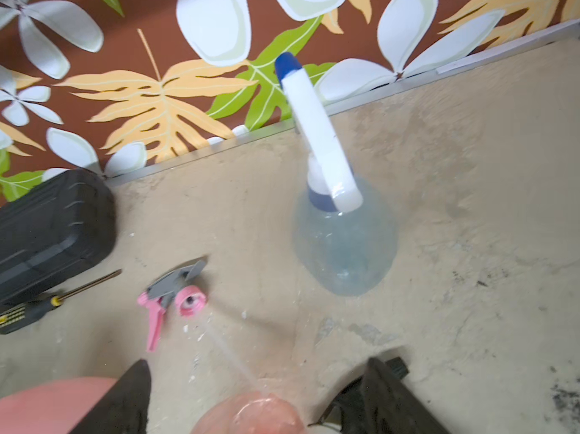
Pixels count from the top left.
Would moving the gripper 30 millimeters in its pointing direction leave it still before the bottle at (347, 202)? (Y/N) Y
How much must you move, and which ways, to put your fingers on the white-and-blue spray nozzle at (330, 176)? Right by 39 millimeters, up by 37 millimeters, forward by 80 millimeters
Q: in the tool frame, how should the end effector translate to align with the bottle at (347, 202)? Right by 48 millimeters, up by 26 millimeters
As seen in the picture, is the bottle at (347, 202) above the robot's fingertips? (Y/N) Y
